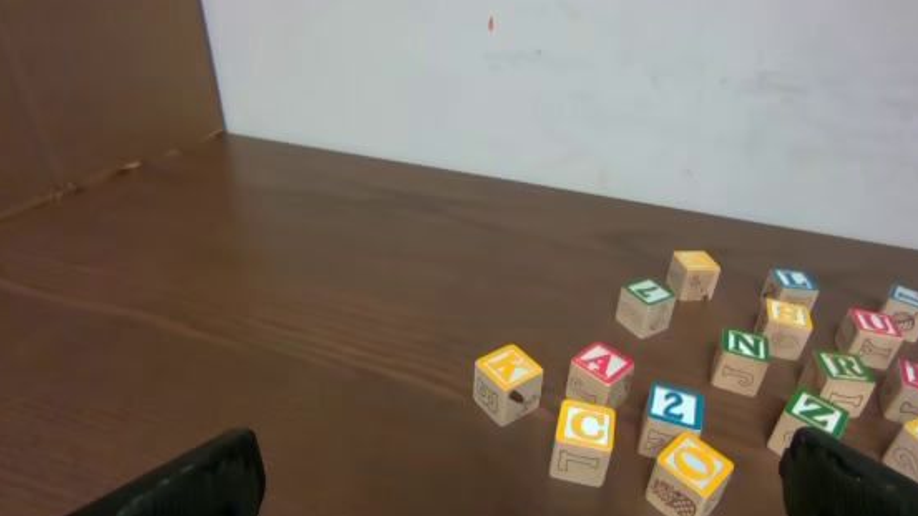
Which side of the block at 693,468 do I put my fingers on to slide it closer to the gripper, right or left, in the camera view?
right
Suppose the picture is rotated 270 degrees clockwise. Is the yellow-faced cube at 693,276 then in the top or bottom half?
top
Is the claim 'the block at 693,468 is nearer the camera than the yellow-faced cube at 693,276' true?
yes
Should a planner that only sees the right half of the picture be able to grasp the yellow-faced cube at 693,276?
yes
